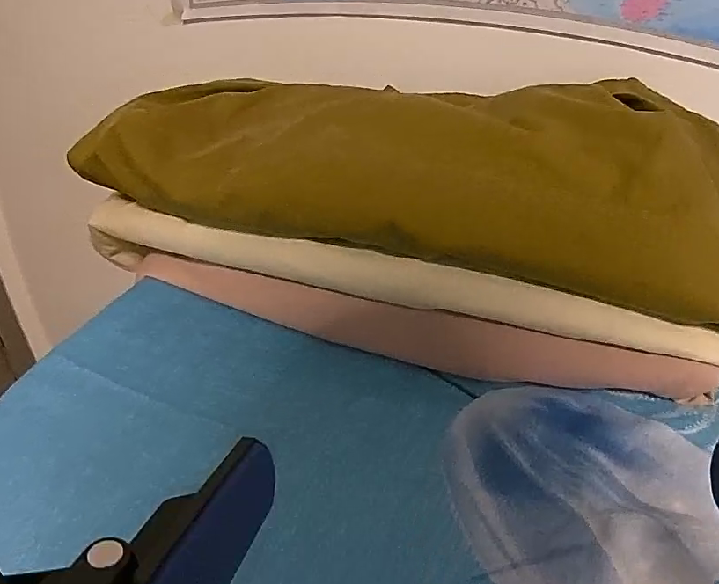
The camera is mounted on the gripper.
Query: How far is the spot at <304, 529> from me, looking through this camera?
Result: 20.5 cm.
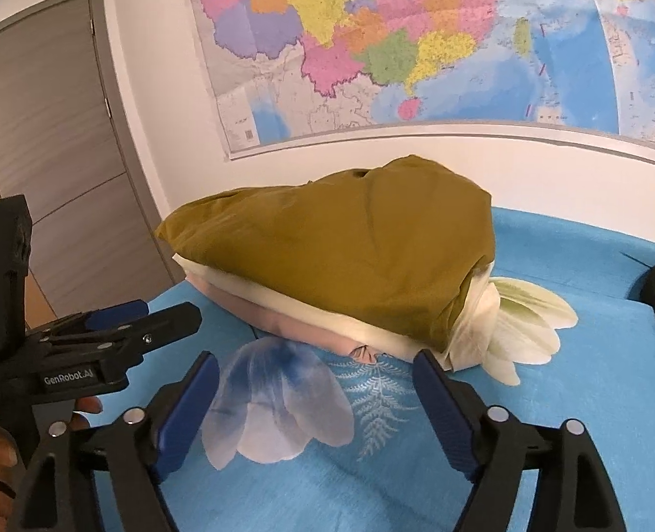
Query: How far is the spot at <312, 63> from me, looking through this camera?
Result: 40.0 cm.
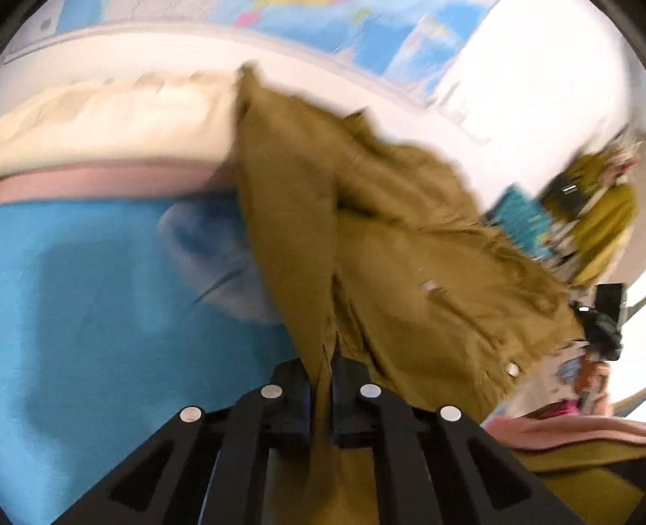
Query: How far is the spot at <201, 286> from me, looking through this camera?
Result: 17.1 cm.
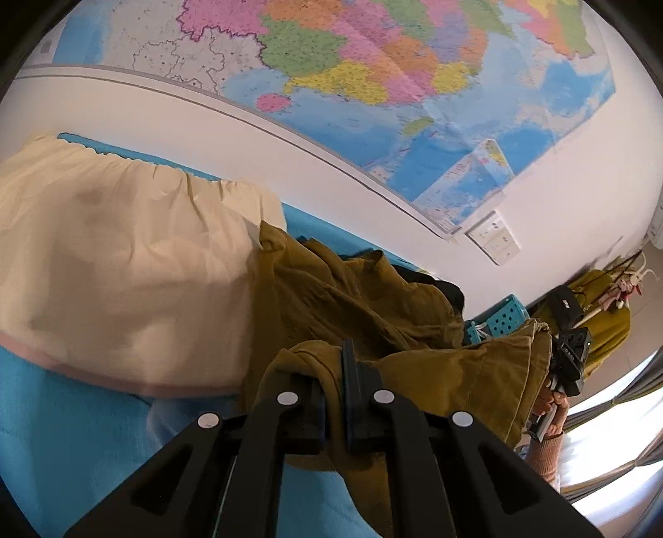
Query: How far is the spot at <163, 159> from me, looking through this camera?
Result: 27.6 cm.
